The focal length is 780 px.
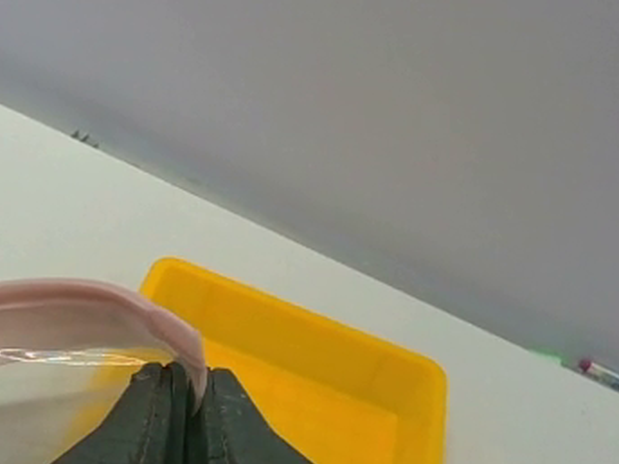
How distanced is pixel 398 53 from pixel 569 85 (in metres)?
0.143

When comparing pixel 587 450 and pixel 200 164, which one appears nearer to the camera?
pixel 587 450

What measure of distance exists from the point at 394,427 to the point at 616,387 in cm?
29.6

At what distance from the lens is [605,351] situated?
2.691 ft

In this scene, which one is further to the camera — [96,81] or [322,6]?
[96,81]

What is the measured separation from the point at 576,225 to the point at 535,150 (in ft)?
0.279

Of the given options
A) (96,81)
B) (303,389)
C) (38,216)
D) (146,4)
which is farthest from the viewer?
(96,81)

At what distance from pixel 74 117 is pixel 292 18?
0.278m

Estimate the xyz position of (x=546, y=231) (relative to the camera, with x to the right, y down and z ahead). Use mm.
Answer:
(215, 1, 765)

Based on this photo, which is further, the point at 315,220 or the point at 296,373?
the point at 315,220

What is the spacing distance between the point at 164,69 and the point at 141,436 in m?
0.719

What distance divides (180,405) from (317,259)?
2.215 feet

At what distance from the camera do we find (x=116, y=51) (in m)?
0.784

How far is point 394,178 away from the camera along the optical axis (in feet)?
2.553

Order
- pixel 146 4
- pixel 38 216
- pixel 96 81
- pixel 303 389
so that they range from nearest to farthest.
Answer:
pixel 303 389 → pixel 38 216 → pixel 146 4 → pixel 96 81

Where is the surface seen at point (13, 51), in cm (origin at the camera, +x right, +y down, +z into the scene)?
(-31.9, -19.5, 81.4)

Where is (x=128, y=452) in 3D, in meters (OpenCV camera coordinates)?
(-0.022, 0.026, 0.090)

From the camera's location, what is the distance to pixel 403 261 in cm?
82.5

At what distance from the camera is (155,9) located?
2.452 feet

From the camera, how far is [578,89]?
2.257 feet

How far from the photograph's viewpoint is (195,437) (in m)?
0.097

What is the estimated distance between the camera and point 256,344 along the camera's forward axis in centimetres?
64.3

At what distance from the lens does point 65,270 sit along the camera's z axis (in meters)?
0.652
